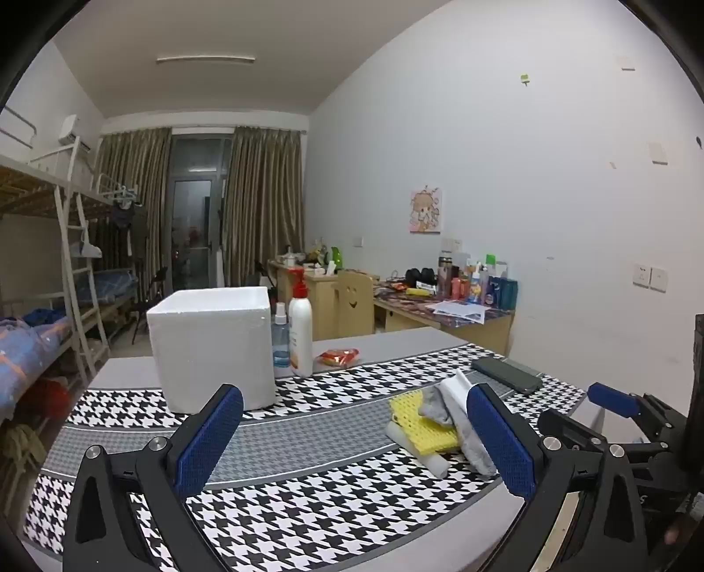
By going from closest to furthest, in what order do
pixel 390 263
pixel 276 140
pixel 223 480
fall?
pixel 223 480, pixel 390 263, pixel 276 140

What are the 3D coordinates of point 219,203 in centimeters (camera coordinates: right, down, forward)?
(-194.1, -148.4, 338.5)

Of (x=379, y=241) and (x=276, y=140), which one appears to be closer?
(x=379, y=241)

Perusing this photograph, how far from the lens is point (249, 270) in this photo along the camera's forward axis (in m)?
3.61

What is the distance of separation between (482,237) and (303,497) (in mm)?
1463

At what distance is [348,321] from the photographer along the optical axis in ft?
4.92

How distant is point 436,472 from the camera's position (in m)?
0.26

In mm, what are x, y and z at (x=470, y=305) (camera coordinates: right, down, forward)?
(554, -6, 1211)

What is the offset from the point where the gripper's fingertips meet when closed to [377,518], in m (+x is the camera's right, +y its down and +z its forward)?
(0.023, 0.169, 0.072)

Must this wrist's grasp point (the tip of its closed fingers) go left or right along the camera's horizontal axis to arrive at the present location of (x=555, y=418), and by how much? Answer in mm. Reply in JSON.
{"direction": "right", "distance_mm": 126}

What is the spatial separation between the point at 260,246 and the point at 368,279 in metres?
2.87

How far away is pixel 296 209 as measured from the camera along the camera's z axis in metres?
3.79

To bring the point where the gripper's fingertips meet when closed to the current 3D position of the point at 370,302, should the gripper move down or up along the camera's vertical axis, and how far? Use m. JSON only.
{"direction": "up", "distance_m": 0.053}

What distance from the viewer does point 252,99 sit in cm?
280.4

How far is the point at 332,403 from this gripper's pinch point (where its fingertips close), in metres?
0.31

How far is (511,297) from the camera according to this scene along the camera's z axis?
1.17 metres

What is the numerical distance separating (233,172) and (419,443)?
3997mm

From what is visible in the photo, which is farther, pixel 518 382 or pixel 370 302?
pixel 370 302

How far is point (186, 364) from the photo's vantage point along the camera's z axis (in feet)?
1.03

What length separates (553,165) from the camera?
0.89 metres

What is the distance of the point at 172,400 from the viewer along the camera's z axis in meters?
0.32

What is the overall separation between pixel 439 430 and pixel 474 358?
0.36m

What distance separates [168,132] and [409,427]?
4369 millimetres

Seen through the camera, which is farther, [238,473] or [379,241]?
[379,241]

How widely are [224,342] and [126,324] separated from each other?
3474 millimetres

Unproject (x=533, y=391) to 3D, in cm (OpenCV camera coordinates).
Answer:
(34.9, 16.5, 42.3)

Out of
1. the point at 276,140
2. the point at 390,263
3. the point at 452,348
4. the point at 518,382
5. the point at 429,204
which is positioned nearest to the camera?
the point at 518,382
